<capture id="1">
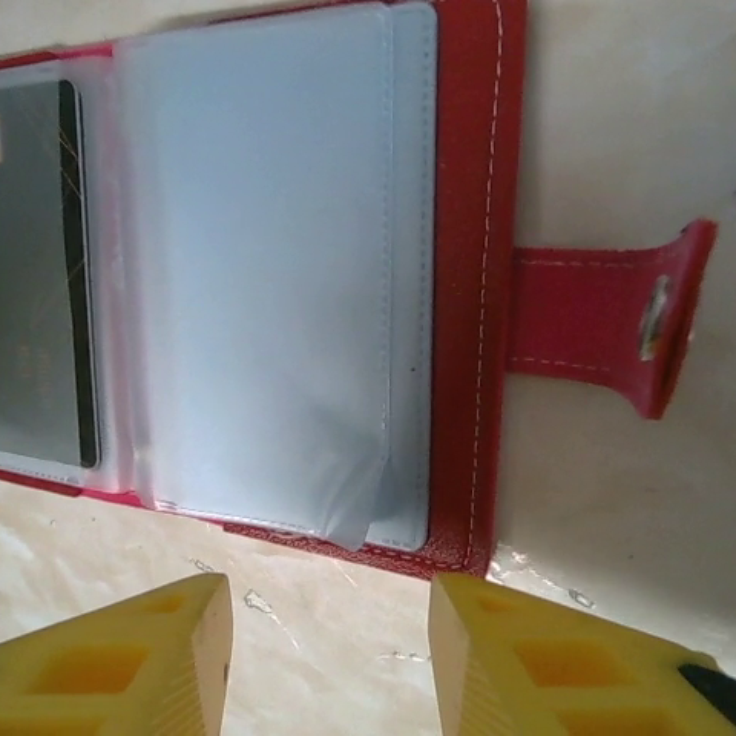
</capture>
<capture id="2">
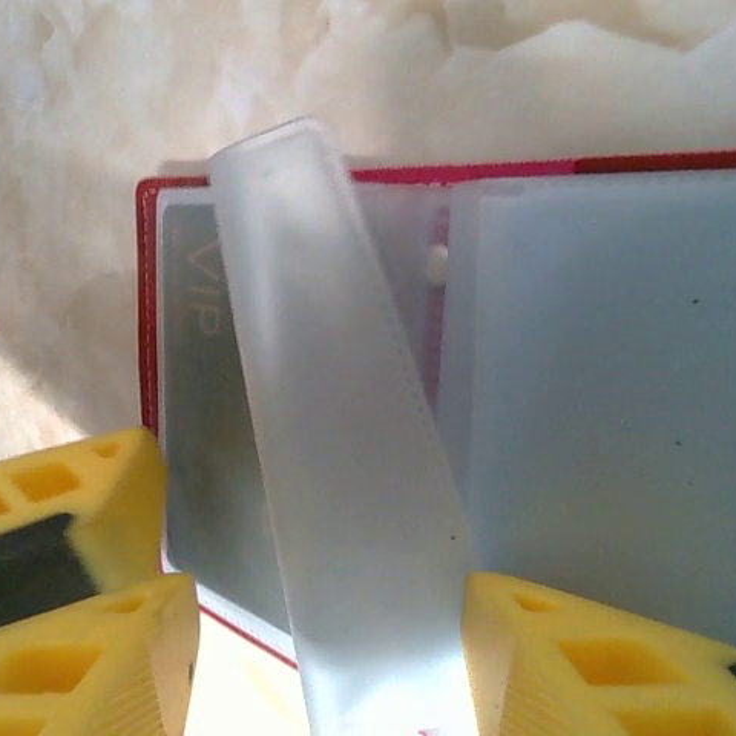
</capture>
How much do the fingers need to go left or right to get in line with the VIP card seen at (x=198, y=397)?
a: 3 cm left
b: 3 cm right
a
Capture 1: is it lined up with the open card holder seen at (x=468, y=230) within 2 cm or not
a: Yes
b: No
b
